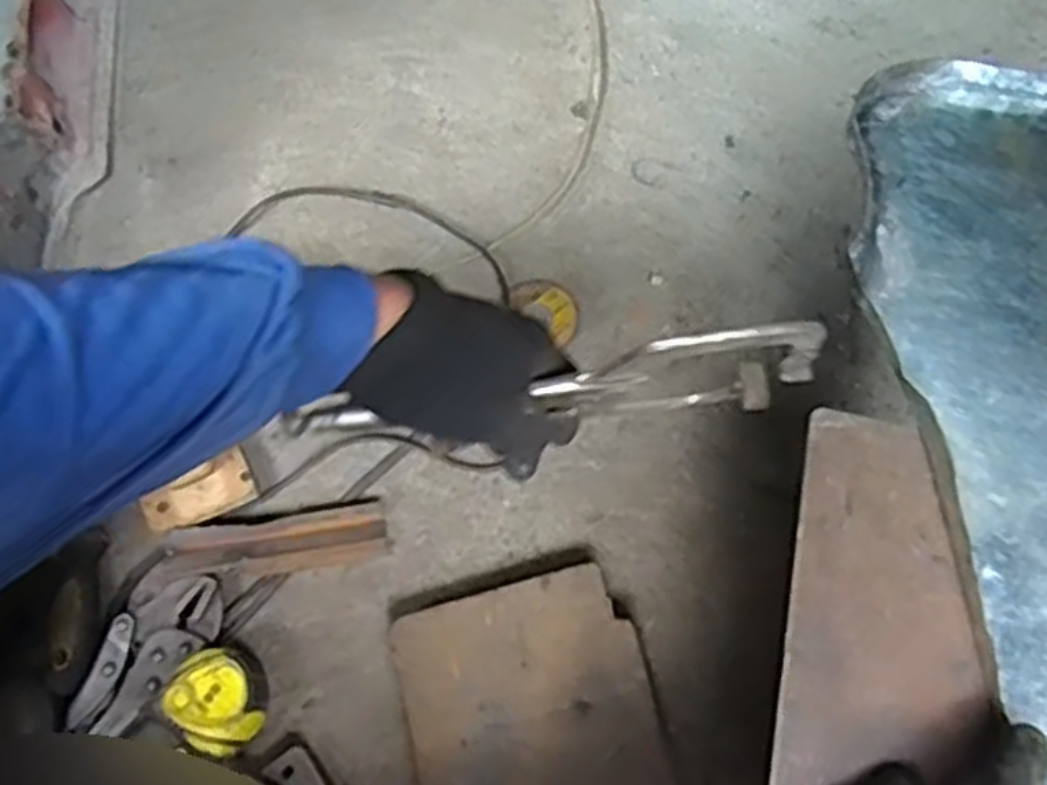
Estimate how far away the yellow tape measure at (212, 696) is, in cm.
64.1
